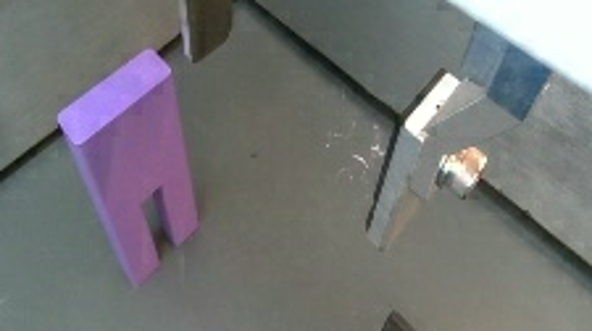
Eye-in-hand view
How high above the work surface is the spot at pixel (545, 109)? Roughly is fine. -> Approximately 44 mm
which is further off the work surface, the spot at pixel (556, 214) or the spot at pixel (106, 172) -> The spot at pixel (106, 172)
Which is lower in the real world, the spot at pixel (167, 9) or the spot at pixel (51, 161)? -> The spot at pixel (51, 161)
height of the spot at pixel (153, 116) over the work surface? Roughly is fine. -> Approximately 88 mm
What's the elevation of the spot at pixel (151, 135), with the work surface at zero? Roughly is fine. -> Approximately 80 mm
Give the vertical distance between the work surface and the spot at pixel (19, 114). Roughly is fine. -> Approximately 22 mm
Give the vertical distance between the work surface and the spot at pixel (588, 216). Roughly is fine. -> Approximately 22 mm
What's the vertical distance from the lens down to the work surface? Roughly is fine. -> Approximately 233 mm
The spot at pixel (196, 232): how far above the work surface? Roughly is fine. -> Approximately 0 mm
